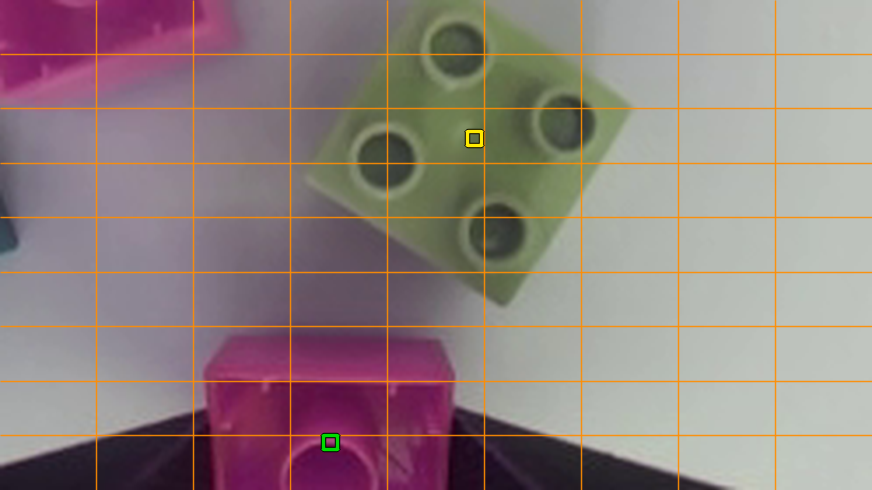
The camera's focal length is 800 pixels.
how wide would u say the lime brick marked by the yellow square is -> 3.1cm
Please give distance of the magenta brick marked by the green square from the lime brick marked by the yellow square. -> 4.1cm
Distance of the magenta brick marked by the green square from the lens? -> 9.2cm
